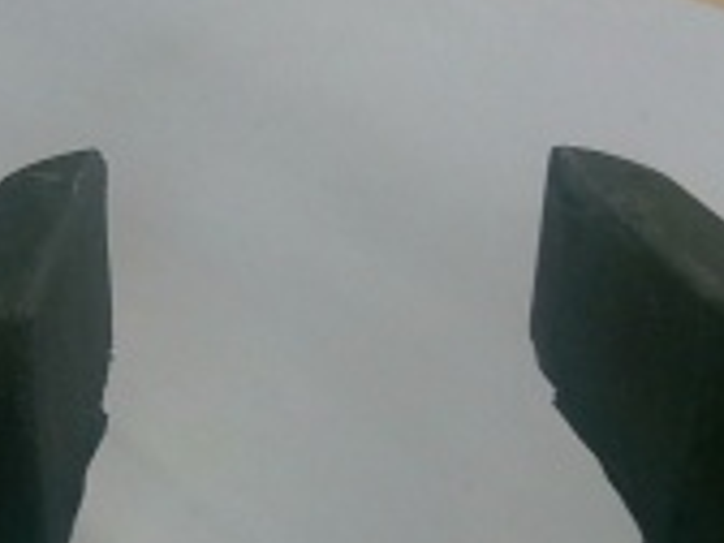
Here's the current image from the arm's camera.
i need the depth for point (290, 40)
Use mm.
Roughly 344 mm.
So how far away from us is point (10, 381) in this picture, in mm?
Around 59 mm.
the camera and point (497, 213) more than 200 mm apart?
yes
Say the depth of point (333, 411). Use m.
About 0.242 m from the camera.
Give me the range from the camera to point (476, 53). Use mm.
Close to 339 mm.
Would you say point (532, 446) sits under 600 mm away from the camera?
yes
